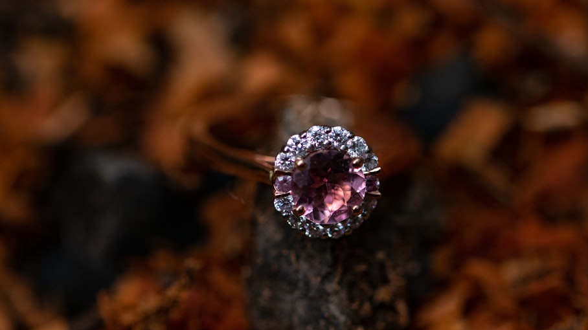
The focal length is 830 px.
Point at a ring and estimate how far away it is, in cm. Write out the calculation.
Location: (307, 175)
Opposite edges: (189, 145), (379, 192)
Apparent size = sqrt((379 - 189)**2 + (192 - 145)**2) = 196 px
Actual size ~ 1.7 cm
Depth = focal length * actual size / apparent size = 830 * 1.7 / 196 = 7.2 cm
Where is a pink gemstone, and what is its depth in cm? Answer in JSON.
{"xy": [327, 186], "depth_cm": 7.4}
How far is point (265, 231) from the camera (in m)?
0.080
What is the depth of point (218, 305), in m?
0.085
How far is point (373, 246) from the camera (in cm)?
8.1
